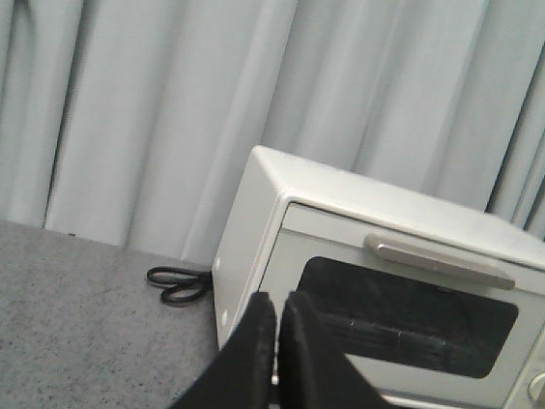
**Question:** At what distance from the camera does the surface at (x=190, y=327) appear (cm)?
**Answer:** 52.7 cm

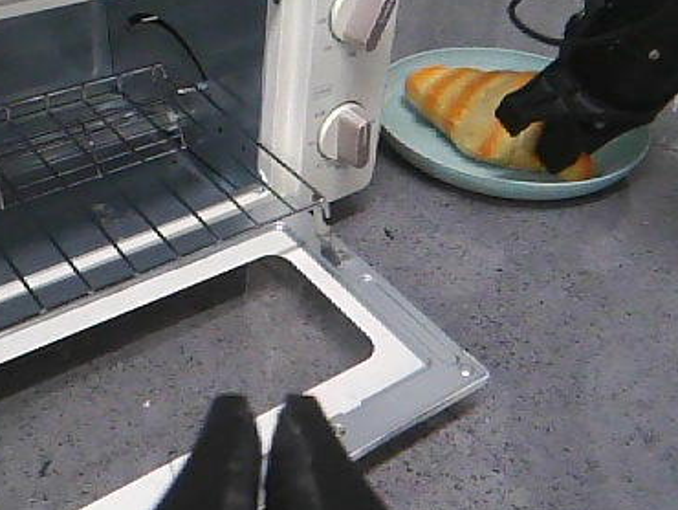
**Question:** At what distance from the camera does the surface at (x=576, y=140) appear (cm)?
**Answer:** 58.6 cm

